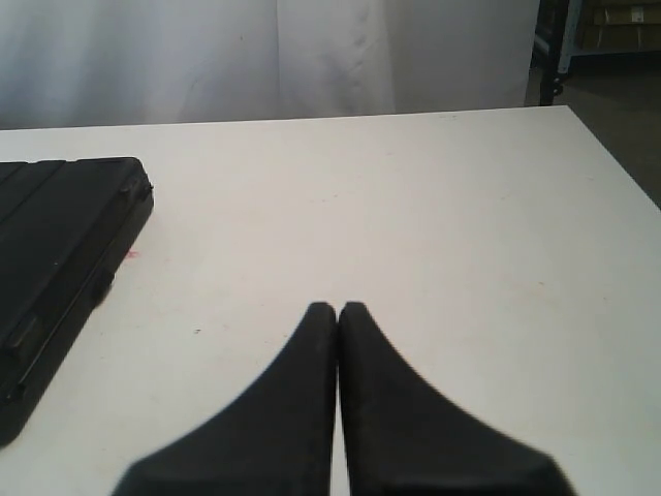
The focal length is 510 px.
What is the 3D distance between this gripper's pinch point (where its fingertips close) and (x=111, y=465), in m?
0.23

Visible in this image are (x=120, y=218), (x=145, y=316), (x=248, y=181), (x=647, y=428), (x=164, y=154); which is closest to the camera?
(x=647, y=428)

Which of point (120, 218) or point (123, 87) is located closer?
point (120, 218)

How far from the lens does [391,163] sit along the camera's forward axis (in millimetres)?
563

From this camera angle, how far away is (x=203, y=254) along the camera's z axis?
0.45 meters

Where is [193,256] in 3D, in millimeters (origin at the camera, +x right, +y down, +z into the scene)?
(-118, 26, 443)

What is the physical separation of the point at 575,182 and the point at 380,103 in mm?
360

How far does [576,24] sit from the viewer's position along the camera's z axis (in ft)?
8.25

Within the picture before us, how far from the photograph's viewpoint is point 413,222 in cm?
46.7

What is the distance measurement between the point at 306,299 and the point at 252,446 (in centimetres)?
33.2

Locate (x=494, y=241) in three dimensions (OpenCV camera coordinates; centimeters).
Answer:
(14.1, 1.2, 43.7)

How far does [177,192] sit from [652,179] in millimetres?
1873

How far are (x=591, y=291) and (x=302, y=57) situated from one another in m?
0.52

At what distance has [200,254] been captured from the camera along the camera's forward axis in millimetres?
445

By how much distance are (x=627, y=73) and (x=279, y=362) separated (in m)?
3.18

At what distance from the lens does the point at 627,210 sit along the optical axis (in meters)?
0.47

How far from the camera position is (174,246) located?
1.500ft

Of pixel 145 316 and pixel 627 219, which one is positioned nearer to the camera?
pixel 145 316

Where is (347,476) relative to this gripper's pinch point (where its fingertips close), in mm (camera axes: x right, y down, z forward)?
(8, 100, 154)

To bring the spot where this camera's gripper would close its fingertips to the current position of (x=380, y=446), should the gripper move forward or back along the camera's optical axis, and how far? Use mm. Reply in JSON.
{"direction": "back", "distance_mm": 60}

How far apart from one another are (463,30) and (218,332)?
623mm

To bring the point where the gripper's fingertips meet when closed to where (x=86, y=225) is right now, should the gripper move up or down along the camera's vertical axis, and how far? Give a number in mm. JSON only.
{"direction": "up", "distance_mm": 35}

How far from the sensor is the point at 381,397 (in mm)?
75

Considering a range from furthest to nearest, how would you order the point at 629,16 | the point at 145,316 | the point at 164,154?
the point at 629,16
the point at 164,154
the point at 145,316

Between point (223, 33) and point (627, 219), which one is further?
point (223, 33)

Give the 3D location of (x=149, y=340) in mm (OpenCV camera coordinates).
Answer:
(-128, 81, 365)

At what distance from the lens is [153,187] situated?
54.7cm
